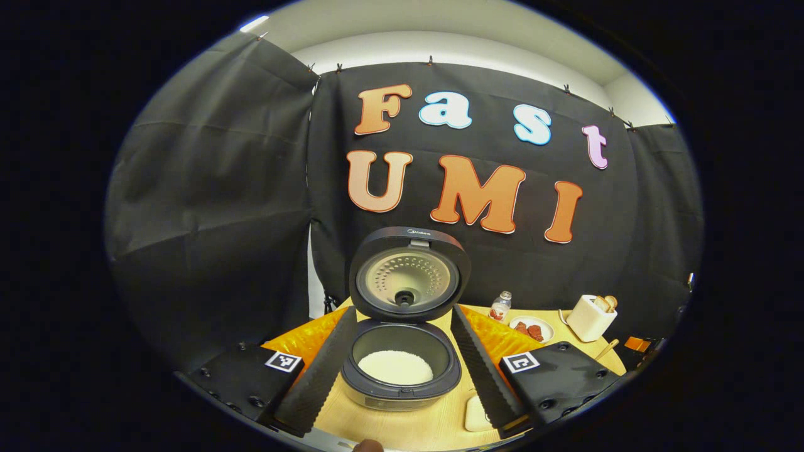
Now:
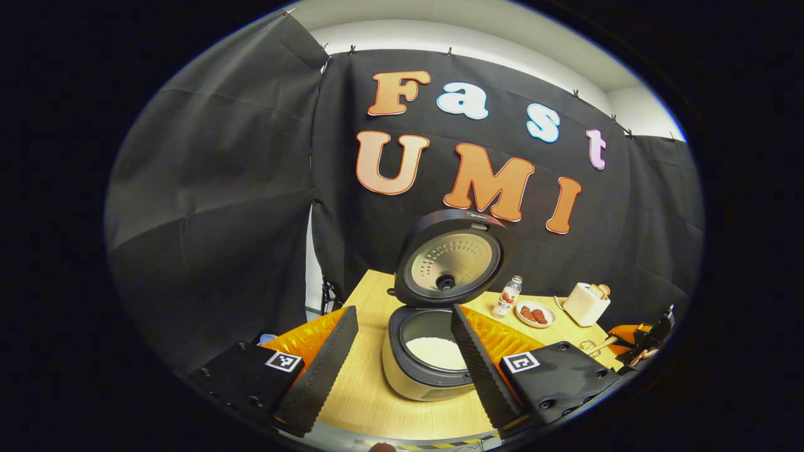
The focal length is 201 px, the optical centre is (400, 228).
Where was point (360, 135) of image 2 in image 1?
[350, 155]
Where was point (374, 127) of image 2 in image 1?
[362, 146]
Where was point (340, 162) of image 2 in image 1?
[335, 182]
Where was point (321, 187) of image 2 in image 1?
[318, 206]
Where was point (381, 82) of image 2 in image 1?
[366, 100]
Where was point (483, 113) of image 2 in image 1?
[467, 121]
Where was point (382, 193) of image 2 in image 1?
[373, 210]
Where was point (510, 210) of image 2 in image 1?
[502, 222]
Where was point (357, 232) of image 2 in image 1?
[354, 248]
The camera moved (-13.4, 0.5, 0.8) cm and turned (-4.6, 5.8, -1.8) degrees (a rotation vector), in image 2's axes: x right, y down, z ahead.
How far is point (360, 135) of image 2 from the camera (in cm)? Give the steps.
Same point in image 1: (350, 155)
Lens distortion: too large to triangulate
Depth ≈ 82.3 cm
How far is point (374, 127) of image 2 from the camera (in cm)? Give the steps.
Same point in image 1: (362, 146)
Lens distortion: too large to triangulate
Depth ≈ 79.6 cm
